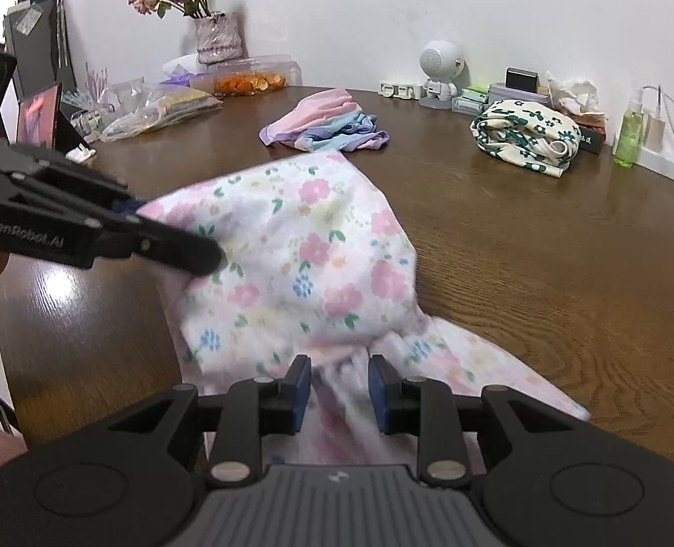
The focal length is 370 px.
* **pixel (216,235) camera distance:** 17.8 centimetres
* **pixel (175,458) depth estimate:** 6.3 centimetres
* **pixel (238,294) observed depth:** 17.9 centimetres
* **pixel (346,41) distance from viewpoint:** 73.4 centimetres
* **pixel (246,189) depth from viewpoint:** 17.9 centimetres
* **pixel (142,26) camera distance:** 122.8 centimetres
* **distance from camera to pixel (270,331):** 16.9 centimetres
